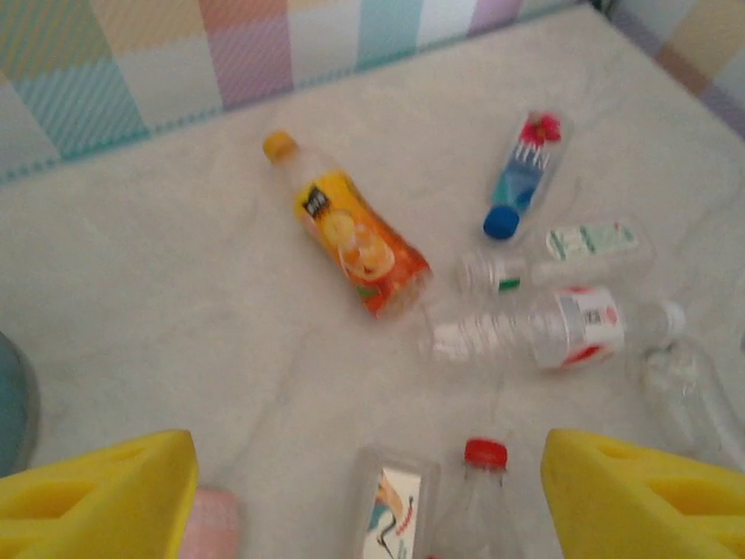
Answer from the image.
What's the actual width across the orange-capped bottle at pixel (389, 273)? Round it. Roughly 5 cm
how big is the red cap lengthwise
Round it. Roughly 3 cm
If I drew a straight line from the red-capped plastic bottle at pixel (474, 529) to the red cap at pixel (484, 453), how long would it be? Round it. Roughly 5 cm
